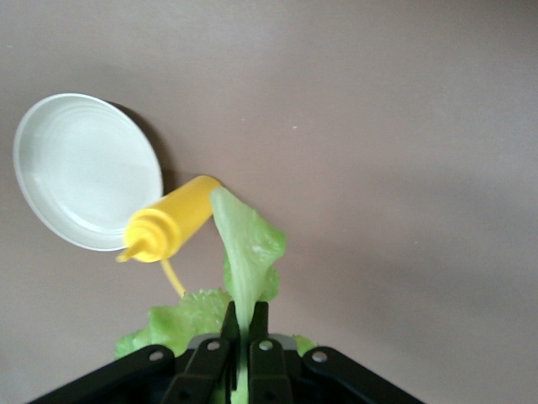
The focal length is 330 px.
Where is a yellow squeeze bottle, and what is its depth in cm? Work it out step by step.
Pixel: (168, 225)
Edges: (158, 201), (183, 244)
Size in the image = √((183 - 158)² + (244 - 201)²) = 50 px
Actual size ≈ 4.3 cm
Distance = focal length · actual size / size in the image = 330 · 4.3 / 50 = 28.4 cm
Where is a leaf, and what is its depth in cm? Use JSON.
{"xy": [245, 257], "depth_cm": 16.2}
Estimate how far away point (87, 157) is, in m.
0.407
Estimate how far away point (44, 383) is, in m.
0.570
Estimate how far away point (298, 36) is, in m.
0.330
